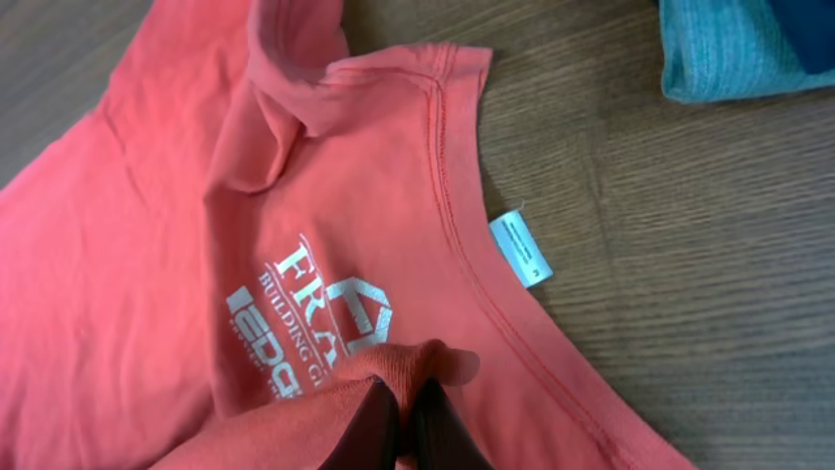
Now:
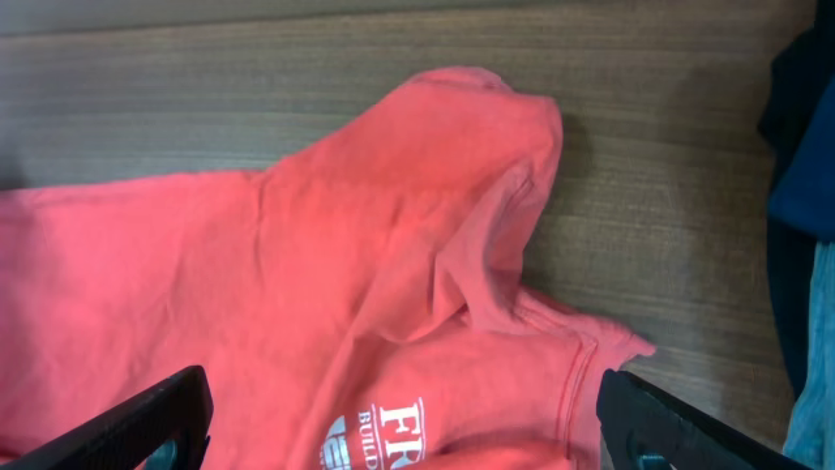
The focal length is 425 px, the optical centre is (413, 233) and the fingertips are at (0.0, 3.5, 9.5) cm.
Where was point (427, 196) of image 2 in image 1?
[241, 35]
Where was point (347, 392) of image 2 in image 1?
[233, 261]
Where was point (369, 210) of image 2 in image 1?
[201, 83]
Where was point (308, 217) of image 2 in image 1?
[156, 121]
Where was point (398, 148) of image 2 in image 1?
[194, 3]
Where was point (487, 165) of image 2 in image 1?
out of view
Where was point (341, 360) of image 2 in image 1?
[202, 231]
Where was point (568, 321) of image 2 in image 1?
[369, 61]
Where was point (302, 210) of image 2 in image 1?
[148, 117]
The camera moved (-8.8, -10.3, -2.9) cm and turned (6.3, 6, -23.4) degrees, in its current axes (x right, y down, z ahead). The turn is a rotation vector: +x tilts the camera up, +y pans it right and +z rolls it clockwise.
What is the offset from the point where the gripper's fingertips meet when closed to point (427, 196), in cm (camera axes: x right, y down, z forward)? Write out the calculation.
Same point in image 1: (241, 35)
Lens distortion: small
With the camera's turn undone = (241, 35) rotated by (-6.3, -6, 23.4) degrees = (283, 23)
Parallax in y = 23 - 196 = -173 px
Pixels from centre = 23 - 233 = -210 px
Depth = (focal length * move down - pixels from centre * move ahead) / parallax = (425 * (-10.3) - (-210) * (-2.9)) / (-173) = (-4377.5 - 609) / (-173) = -4986.5 / (-173) = 28.8 cm
Right of the camera = (x - centre x) * depth / focal length = (427 - 413) * 28.8 / 425 = 0.9 cm
Down from the camera = (y - centre y) * depth / focal length = (196 - 233) * 28.8 / 425 = -2.5 cm
From the fingertips = (right, down, depth) - fingertips = (0.9, -2.5, 28.8) - (0.0, 3.5, 9.5) = (0.9, -6.0, 19.3) cm
Between the fingers? no
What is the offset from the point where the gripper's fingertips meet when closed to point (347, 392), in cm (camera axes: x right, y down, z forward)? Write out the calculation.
Same point in image 1: (233, 261)
Lens distortion: small
With the camera's turn undone = (233, 261) rotated by (-6.3, -6, 23.4) degrees = (172, 222)
Parallax in x = 172 - 347 = -175 px
Pixels from centre = 172 - 413 = -241 px
Depth = (focal length * move right - pixels from centre * move ahead) / parallax = (425 * (-8.8) - (-241) * (-2.9)) / (-175) = (-3740 - 698.9) / (-175) = -4438.9 / (-175) = 25.4 cm
Right of the camera = (x - centre x) * depth / focal length = (347 - 413) * 25.4 / 425 = -3.9 cm
Down from the camera = (y - centre y) * depth / focal length = (392 - 233) * 25.4 / 425 = 9.5 cm
From the fingertips = (right, down, depth) - fingertips = (-3.9, 9.5, 25.4) - (0.0, 3.5, 9.5) = (-3.9, 6.0, 15.9) cm
Between the fingers? no
